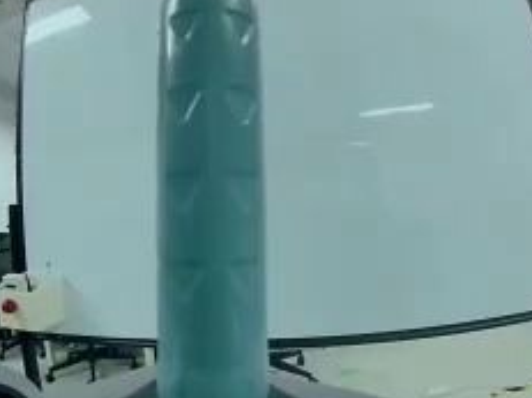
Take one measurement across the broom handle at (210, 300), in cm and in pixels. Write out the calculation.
Physical size ≈ 2.2 cm
Endpoints: (160, 300), (263, 300)
Apparent size = 263 − 160 = 103 px
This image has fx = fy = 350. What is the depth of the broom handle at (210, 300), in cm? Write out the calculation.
Distance = focal length × physical size / apparent size = 350 × 2.2 / 103 = 7.5 cm
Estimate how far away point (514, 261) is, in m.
0.489
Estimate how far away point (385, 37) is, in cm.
55.5
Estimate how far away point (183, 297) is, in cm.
7.0
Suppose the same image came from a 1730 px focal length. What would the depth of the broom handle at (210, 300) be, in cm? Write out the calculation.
Distance = focal length × physical size / apparent size = 1730 × 2.2 / 103 = 37.0 cm
